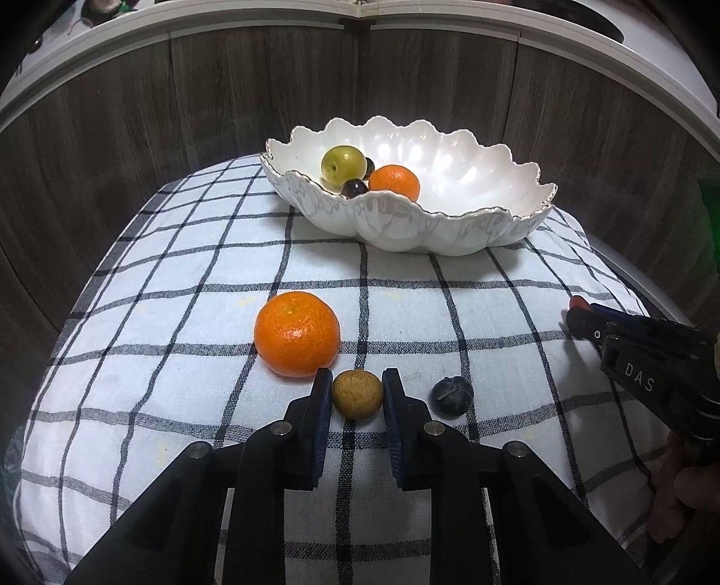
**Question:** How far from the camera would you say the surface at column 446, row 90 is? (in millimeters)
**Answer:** About 414 mm

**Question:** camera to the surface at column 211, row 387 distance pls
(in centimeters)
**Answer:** About 13.4 cm

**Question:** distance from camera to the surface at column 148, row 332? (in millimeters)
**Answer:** About 155 mm

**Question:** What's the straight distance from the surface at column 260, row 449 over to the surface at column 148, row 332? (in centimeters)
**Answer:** About 15.0 cm

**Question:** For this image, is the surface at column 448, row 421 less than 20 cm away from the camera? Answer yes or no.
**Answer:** Yes

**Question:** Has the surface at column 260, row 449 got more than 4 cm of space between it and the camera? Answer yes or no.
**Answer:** Yes

